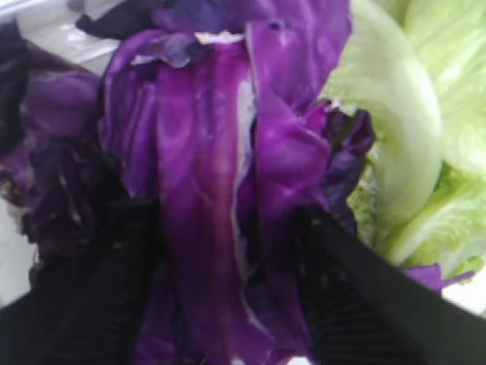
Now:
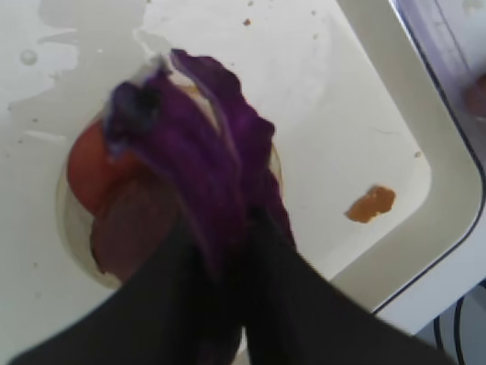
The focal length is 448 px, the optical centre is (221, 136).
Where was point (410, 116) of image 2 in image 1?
out of view
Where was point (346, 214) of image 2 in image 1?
out of view
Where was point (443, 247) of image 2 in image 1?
out of view
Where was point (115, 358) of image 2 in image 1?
on the gripper
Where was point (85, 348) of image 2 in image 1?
on the gripper
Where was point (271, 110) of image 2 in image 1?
out of view
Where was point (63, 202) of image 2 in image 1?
out of view
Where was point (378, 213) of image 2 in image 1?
out of view
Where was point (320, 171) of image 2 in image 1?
out of view
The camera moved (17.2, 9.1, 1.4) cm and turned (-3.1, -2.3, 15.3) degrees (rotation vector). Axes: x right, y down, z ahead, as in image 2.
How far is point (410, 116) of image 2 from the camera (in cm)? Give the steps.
Same point in image 1: out of view, so can't triangulate
Depth by eye ≈ 21.5 cm
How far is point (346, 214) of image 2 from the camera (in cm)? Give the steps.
Same point in image 1: out of view, so can't triangulate
Depth by eye ≈ 22.4 cm
